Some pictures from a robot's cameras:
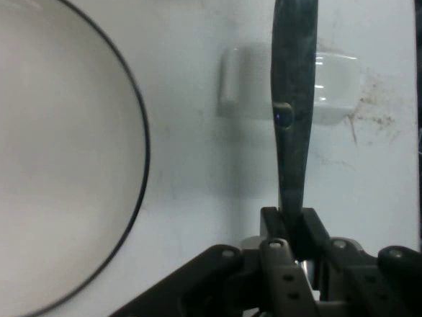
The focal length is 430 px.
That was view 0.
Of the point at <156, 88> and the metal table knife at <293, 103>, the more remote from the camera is the point at <156, 88>.
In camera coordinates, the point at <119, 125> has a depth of 0.240 m.
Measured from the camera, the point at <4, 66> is 0.239 m away.
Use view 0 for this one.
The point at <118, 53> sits 0.232 m from the camera.
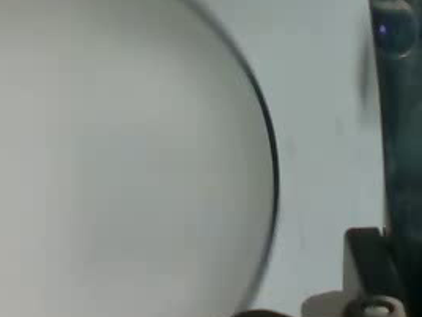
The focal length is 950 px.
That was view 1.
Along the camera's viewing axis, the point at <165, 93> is 0.382 m out.
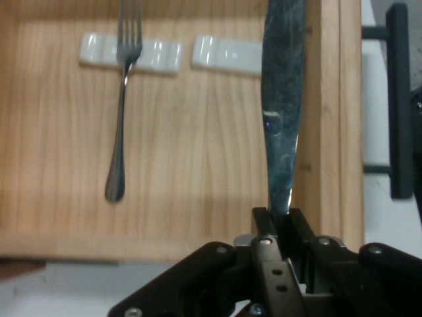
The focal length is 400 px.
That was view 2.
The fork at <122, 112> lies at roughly 0.446 m from the camera.
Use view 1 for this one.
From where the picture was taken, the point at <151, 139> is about 0.383 m away.
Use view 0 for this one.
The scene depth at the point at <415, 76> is 0.250 m.
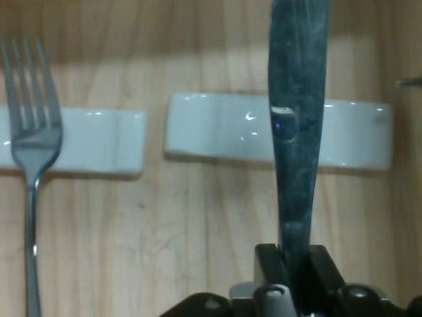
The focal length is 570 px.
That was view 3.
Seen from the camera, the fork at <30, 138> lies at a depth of 0.308 m.
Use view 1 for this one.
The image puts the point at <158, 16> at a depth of 0.377 m.
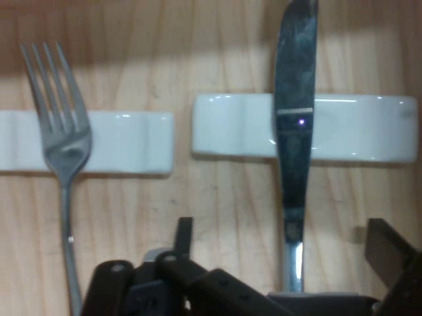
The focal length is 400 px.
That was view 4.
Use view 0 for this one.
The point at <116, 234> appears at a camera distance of 0.239 m.
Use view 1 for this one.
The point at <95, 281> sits 0.383 m from the camera.
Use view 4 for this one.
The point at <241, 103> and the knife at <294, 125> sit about 0.031 m from each other.
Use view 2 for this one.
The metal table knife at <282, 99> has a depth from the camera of 0.166 m.
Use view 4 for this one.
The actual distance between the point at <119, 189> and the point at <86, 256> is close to 0.044 m.
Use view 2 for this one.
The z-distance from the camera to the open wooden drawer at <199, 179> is 0.427 m.
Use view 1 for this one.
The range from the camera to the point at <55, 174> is 0.384 m.
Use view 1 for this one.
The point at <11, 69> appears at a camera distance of 0.383 m.
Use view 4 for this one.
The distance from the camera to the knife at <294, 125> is 0.213 m.
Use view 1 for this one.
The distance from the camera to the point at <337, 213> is 0.381 m.
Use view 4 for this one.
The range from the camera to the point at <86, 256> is 0.234 m.
